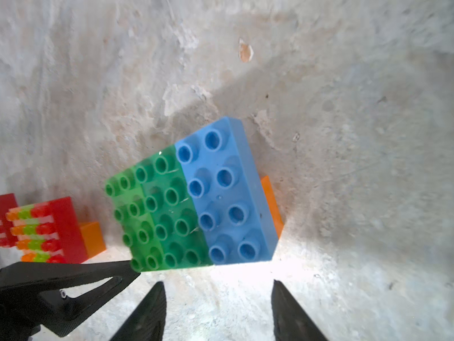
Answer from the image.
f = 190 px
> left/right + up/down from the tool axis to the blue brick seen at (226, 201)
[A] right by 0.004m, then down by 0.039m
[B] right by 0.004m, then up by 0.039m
[B]
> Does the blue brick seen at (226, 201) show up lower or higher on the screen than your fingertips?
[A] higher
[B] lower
[A]
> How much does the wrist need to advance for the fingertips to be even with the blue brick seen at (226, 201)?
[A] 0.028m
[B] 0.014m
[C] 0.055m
[B]
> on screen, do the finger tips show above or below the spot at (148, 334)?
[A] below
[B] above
[B]
